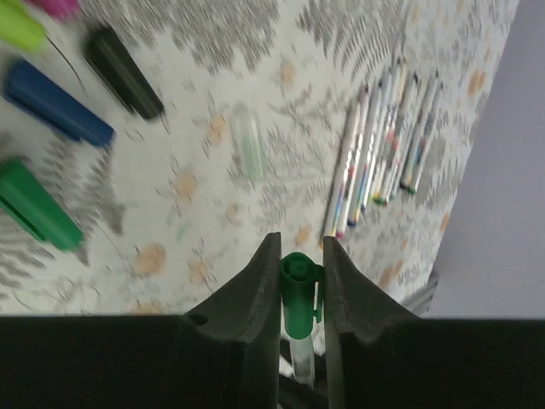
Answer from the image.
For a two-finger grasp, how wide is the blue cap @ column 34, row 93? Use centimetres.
1.4

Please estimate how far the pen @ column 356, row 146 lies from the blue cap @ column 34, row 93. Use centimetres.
23.8

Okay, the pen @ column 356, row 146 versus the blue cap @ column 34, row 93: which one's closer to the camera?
blue cap

